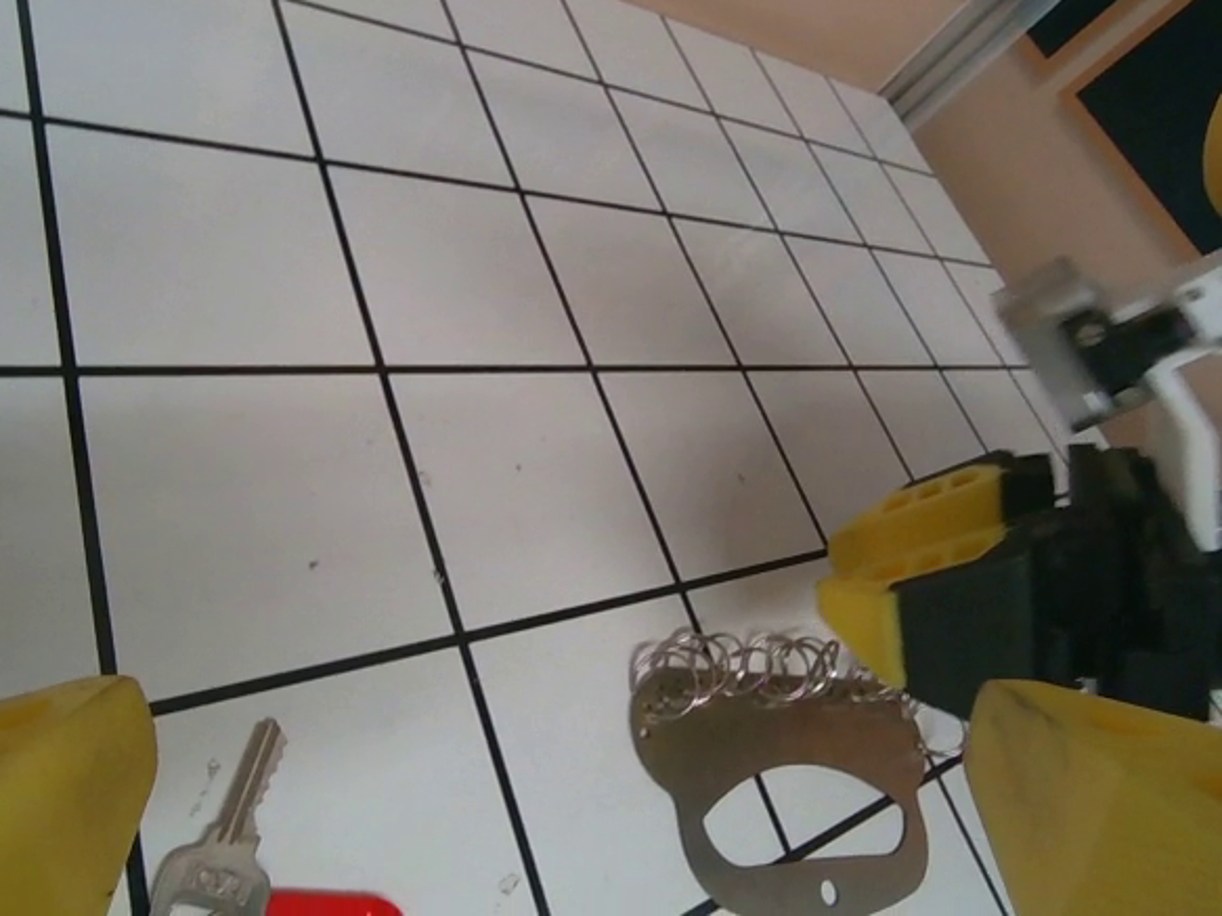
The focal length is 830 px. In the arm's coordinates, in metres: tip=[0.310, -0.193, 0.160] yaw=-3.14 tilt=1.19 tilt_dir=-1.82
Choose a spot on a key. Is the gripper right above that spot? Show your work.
Key: at (212, 875)
Going straight down, the gripper lands at: (219, 887)
Offset right in the image ≈ -0.002 m
Offset up in the image ≈ 0.003 m
Image right, in the arm's axes = (cos(yaw), sin(yaw)) = (cos(-3.14), sin(-3.14)) = (-1.000, -0.002)
Image up, in the arm's axes = (-sin(yaw), cos(yaw)) = (0.002, -1.000)
Move = offset right · image right + offset up · image up = -0.002 · (-1.000, -0.002) + 0.003 · (0.002, -1.000) = (0.002, -0.003) m
New position = tip + move = (0.310, -0.193) + (0.002, -0.003) = (0.312, -0.196) m
Distance to move = √(0.002² + (-0.003)²) = 0.004 m
Lined up (within 0.02 m)? 0.004 < 0.02, so yes
